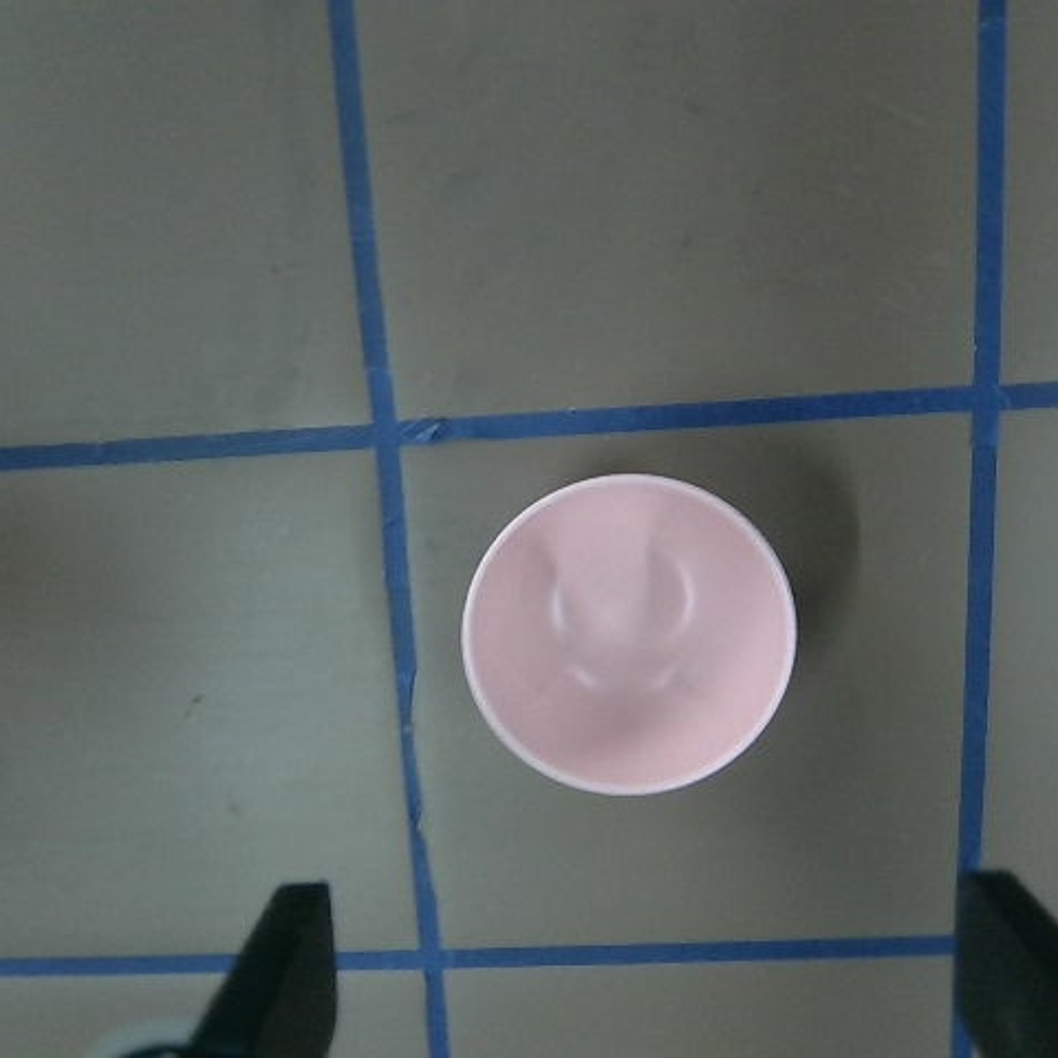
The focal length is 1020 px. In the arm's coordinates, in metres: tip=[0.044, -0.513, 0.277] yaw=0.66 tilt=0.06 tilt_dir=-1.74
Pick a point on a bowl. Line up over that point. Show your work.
Bowl: at (629, 640)
Where the gripper would land: (622, 585)
Gap right in the image ≈ 0.002 m
Gap up in the image ≈ -0.023 m
Image right, in the arm's axes = (cos(yaw), sin(yaw)) = (cos(0.66), sin(0.66)) = (0.790, 0.613)
Image up, in the arm's axes = (-sin(yaw), cos(yaw)) = (-0.613, 0.790)
Move = gap right × image right + gap up × image up = 0.002 × (0.790, 0.613) + (-0.023) × (-0.613, 0.790) = (0.016, -0.017) m
New position = tip + move = (0.044, -0.513) + (0.016, -0.017) = (0.060, -0.530) m
Length of the move = √(0.016² + (-0.017)²) = 0.023 m
Lined up already (within 0.02 m)? 0.023 ≥ 0.02, so no
